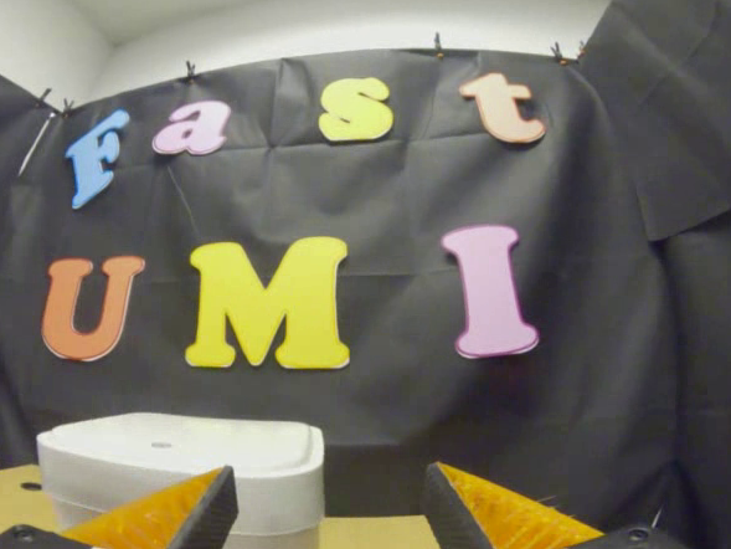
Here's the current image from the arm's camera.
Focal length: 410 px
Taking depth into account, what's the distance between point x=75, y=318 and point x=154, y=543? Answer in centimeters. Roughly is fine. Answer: 101 centimeters
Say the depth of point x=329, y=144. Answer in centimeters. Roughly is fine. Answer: 94 centimeters
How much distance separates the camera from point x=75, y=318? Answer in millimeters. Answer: 813 millimeters
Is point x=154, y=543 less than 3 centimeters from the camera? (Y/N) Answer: N
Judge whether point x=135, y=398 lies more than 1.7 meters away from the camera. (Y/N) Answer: N
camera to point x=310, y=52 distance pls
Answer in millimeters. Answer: 1101 millimeters
